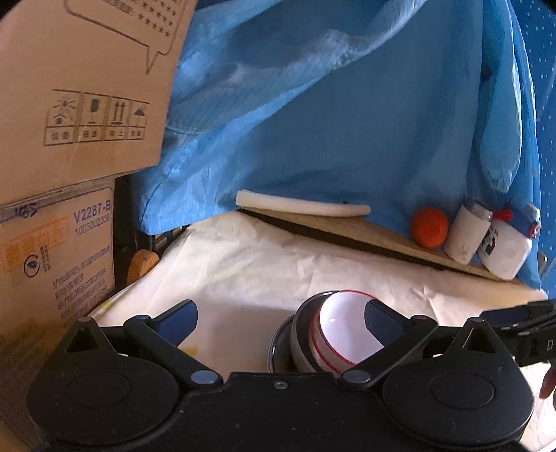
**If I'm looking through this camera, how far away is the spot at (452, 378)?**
51 mm

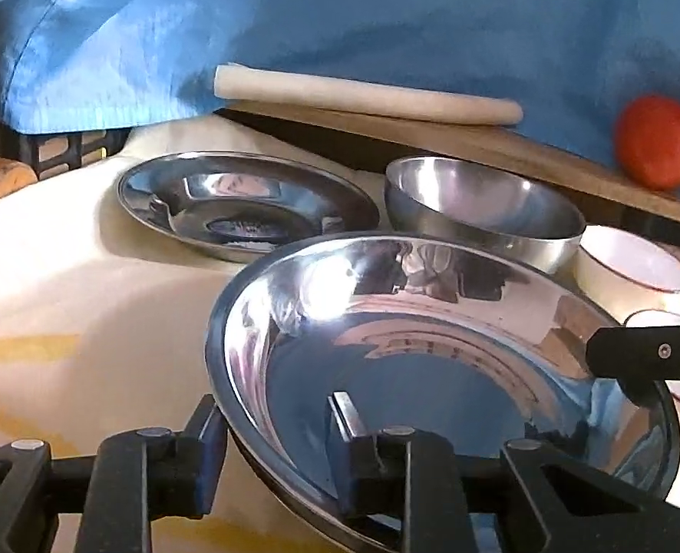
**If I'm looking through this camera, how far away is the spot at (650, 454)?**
144 mm

